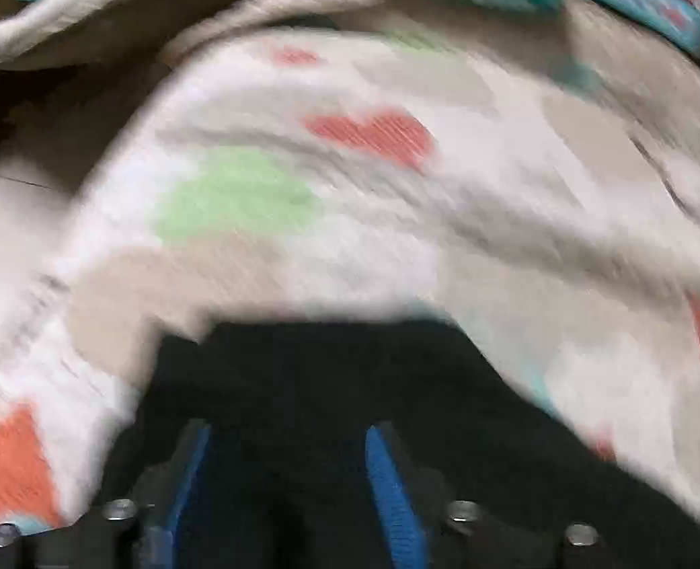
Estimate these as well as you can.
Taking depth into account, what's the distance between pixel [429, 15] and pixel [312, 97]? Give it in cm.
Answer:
19.2 centimeters.
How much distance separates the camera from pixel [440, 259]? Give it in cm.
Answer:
22.9 centimeters.
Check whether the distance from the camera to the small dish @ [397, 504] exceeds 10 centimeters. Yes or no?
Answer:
This photo doesn't show any small dish.
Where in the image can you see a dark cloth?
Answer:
[362, 397]
